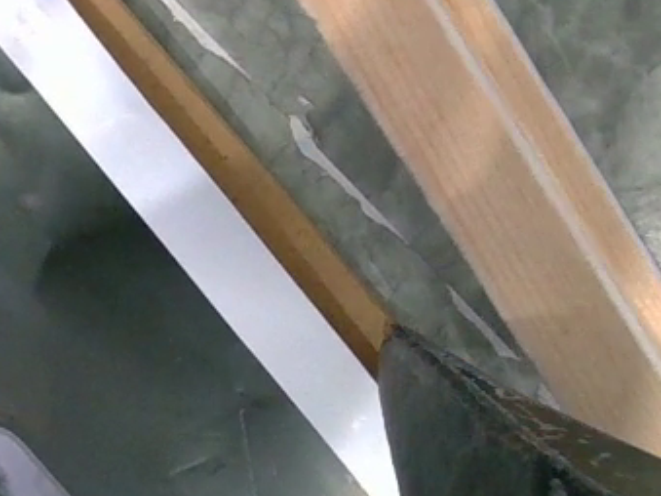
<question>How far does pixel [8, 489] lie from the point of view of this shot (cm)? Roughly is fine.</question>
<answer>18 cm or so.</answer>
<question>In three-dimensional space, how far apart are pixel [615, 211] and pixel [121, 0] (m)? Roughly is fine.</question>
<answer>Roughly 0.09 m in a straight line.</answer>
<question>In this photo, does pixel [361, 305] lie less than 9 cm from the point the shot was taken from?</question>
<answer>no</answer>
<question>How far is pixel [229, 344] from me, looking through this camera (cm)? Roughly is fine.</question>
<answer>I'd say 16 cm.</answer>
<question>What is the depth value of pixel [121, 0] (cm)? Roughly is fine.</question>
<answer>Pixel [121, 0] sits about 14 cm away.</answer>
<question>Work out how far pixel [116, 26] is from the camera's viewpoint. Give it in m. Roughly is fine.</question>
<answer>0.14 m from the camera.</answer>
